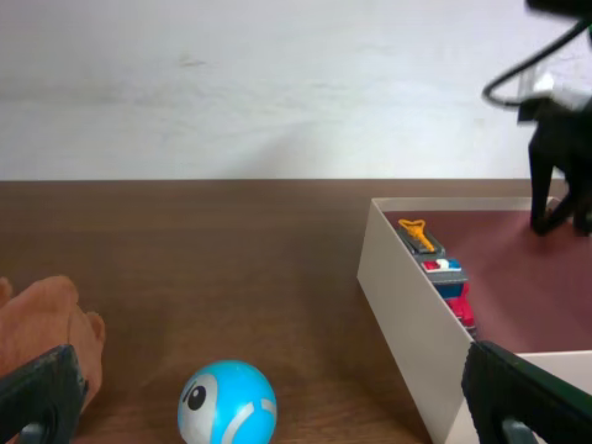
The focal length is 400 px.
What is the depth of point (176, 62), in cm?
52.9
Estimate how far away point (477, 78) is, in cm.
59.2
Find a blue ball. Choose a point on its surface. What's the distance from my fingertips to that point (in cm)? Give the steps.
Where the fingertips would meet: at (273, 364), depth ≈ 9.5 cm
Blue ball: at (228, 400), depth ≈ 21.9 cm
Forward = object depth − fingertip depth = 21.9 − 9.5 = 12.4 cm
Right of the fingertips ≈ -2.6 cm
Down from the fingertips ≈ 6.4 cm
Total distance = √(forward² + right² + down²) = √(12.4² + (-2.6)² + 6.4²) = 14.2 cm
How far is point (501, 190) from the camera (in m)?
0.638
